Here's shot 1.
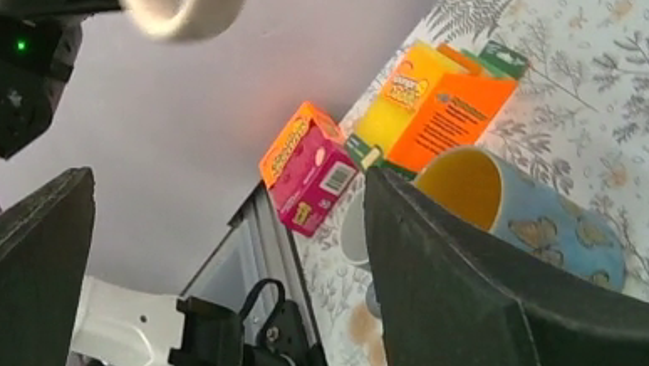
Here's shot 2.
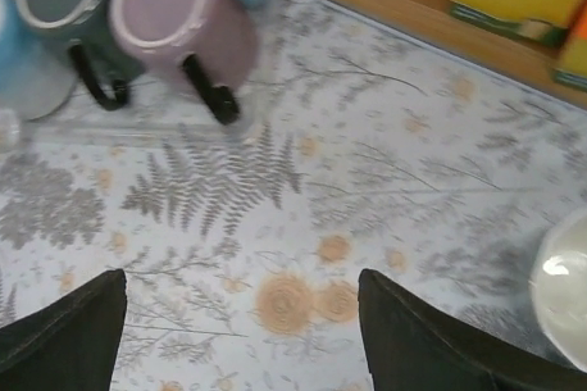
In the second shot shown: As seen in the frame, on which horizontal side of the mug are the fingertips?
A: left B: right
B
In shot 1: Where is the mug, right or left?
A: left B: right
B
